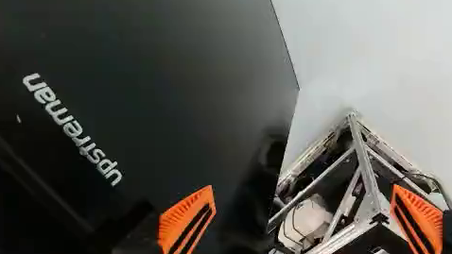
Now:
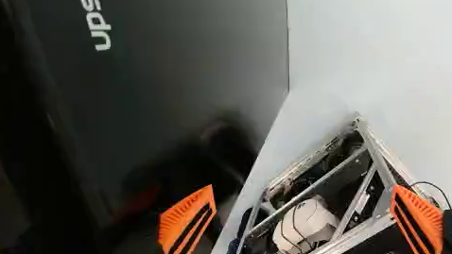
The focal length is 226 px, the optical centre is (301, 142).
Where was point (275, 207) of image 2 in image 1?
[284, 202]
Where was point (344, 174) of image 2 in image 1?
[337, 173]
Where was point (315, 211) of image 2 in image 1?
[312, 211]
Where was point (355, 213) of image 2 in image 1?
[342, 216]
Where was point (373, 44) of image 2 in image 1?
[357, 37]
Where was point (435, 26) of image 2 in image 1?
[420, 10]
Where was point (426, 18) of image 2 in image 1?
[410, 3]
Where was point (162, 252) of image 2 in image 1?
on the gripper
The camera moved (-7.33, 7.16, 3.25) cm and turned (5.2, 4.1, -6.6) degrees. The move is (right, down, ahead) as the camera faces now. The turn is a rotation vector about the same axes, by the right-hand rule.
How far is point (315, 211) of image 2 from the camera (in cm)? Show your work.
Match in image 1: (312, 211)
Lens distortion: small
Corrected for the turn = (312, 211) rotated by (-5.2, -4.1, 6.6) degrees = (286, 234)
Parallax in x = 286 − 315 = -29 px
Pixels from centre = 286 − 301 = -15 px
Depth = (focal length × move right − pixels from centre × move ahead) ÷ parallax = (226 × (-7.33) − (-15) × 3.25) ÷ (-29) = (-1656.58 − (-48.75)) ÷ (-29) = -1607.83 ÷ (-29) = 55.4 cm
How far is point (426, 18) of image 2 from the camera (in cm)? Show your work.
Match in image 1: (410, 3)
Lens distortion: small
Corrected for the turn = (410, 3) rotated by (-5.2, -4.1, 6.6) degrees = (399, 45)
Parallax in x = 399 − 426 = -27 px
Pixels from centre = 399 − 301 = 98 px
Depth = (focal length × move right − pixels from centre × move ahead) ÷ parallax = (226 × (-7.33) − 98 × 3.25) ÷ (-27) = (-1656.58 − 318.5) ÷ (-27) = -1975.08 ÷ (-27) = 73.2 cm
